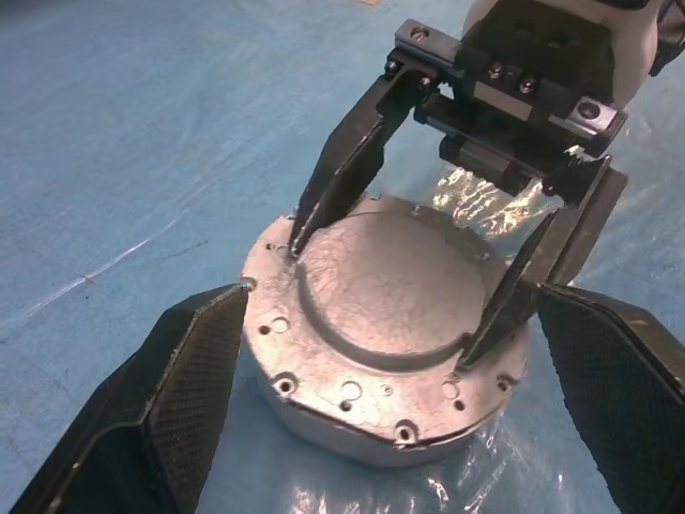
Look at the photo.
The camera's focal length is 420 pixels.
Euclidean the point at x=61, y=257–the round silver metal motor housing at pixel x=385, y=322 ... 0.153 m
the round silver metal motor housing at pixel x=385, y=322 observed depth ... 0.121 m
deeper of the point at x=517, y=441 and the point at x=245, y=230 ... the point at x=245, y=230
